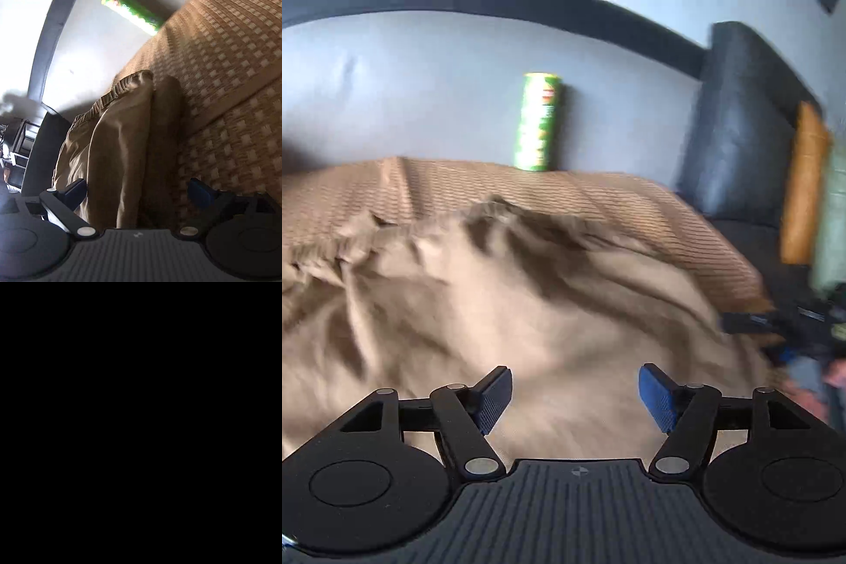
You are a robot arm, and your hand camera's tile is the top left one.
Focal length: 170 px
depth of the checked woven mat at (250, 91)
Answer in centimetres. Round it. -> 13
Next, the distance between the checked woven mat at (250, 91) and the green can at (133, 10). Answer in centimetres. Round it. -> 50
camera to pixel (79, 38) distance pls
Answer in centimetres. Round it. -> 60
